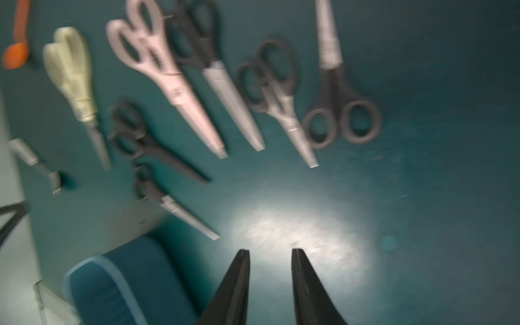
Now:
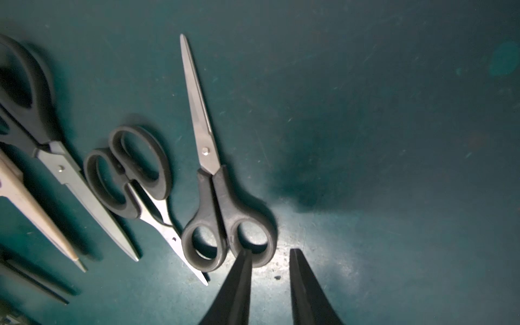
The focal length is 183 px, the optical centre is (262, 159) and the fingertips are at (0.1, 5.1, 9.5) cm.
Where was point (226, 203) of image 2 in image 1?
[344, 89]
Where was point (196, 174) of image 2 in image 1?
[321, 70]
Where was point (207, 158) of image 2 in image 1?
[331, 55]
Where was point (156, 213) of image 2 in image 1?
[282, 108]
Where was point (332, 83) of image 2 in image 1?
out of view
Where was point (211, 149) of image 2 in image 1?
[335, 48]
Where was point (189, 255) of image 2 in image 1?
[306, 137]
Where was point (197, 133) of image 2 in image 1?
[323, 37]
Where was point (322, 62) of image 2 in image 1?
out of view
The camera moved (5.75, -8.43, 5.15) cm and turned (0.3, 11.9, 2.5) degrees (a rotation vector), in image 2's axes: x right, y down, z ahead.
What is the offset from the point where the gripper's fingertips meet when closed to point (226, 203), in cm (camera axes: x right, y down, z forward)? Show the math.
Same point in image 1: (344, 89)
Lens distortion: small, but non-square pixels can throw off triangulation
Estimated depth: about 11.9 cm
Right of the camera: about -2.3 cm
Down from the camera: about 2.7 cm
From the fingertips = (right, down, depth) - fingertips = (-2.3, 2.7, 11.9) - (0.1, 5.1, 9.5) = (-2.4, -2.4, 2.4) cm
Between the fingers? no
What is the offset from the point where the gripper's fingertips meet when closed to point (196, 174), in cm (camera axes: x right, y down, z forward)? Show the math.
Same point in image 1: (321, 70)
Lens distortion: small, but non-square pixels can throw off triangulation
Estimated depth: about 11.9 cm
Right of the camera = (x - centre x) * depth / focal length = (196 - 262) * 11.9 / 183 = -4.3 cm
Down from the camera = (y - centre y) * depth / focal length = (174 - 159) * 11.9 / 183 = 1.0 cm
From the fingertips = (right, down, depth) - fingertips = (-4.3, 1.0, 11.9) - (0.1, 5.1, 9.5) = (-4.4, -4.1, 2.4) cm
Between the fingers? no
